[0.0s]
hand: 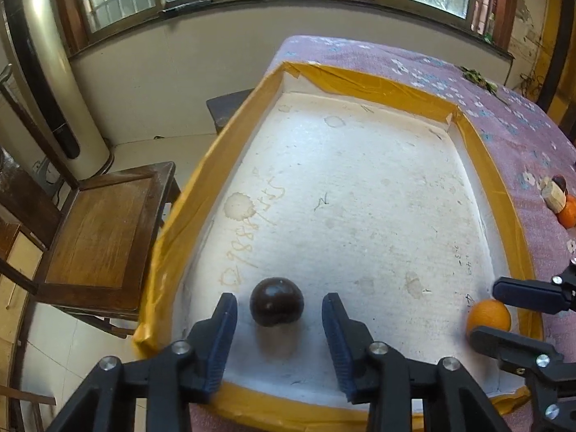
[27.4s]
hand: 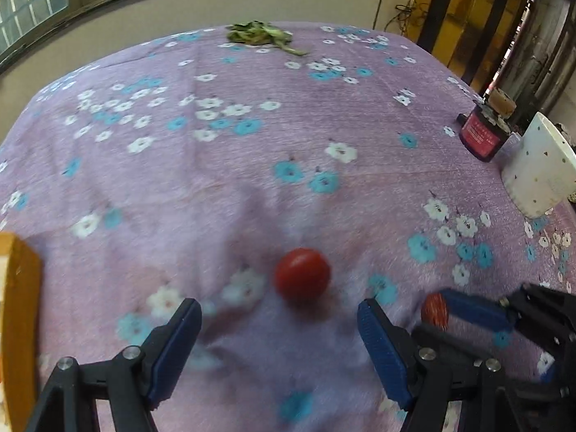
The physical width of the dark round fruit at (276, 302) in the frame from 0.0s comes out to 2.6cm.
